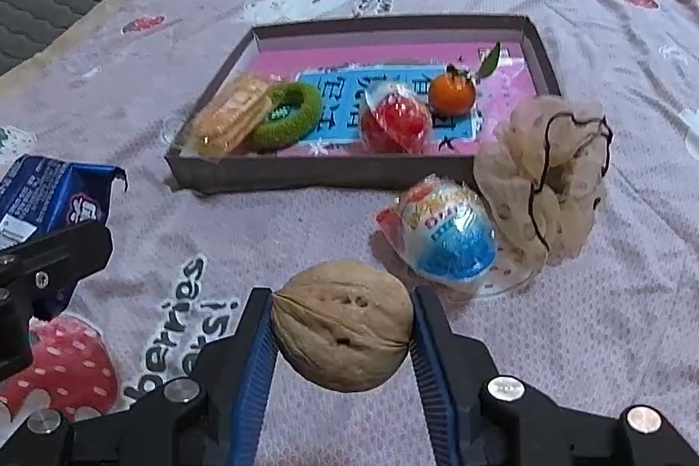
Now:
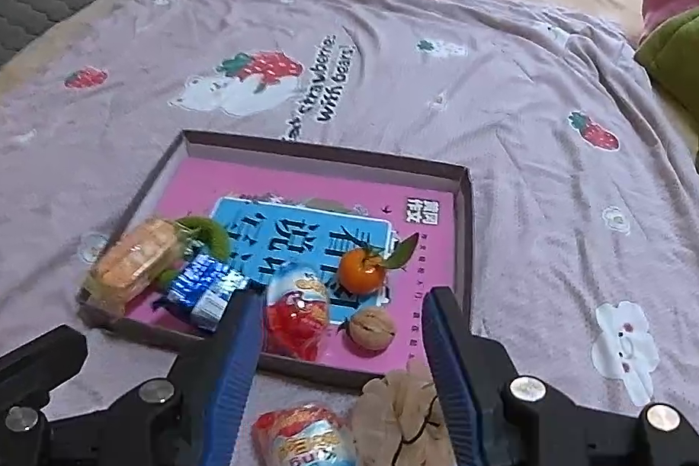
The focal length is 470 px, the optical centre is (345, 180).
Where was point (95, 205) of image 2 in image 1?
[173, 100]
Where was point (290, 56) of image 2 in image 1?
out of view
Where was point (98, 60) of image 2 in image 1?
[153, 10]
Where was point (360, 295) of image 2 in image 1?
[454, 117]
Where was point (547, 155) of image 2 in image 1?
[596, 14]
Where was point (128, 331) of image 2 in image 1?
[227, 174]
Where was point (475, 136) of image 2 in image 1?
[526, 6]
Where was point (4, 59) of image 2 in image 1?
[53, 36]
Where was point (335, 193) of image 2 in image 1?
[408, 53]
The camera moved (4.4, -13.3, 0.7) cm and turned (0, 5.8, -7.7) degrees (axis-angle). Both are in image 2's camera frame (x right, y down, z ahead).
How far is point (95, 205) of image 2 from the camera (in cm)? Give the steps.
In image 1: (173, 100)
Lens distortion: too large to triangulate
Estimated depth ≈ 42.5 cm
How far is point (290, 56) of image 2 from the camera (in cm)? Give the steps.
In image 1: out of view, so can't triangulate
Estimated depth ≈ 64.0 cm
